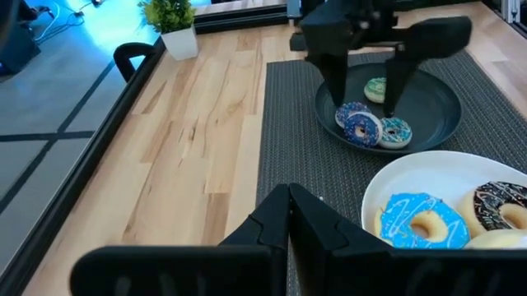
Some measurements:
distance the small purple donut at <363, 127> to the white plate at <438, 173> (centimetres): 10
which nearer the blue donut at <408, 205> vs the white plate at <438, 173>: blue donut
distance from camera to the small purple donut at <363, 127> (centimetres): 33
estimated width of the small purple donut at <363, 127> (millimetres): 46
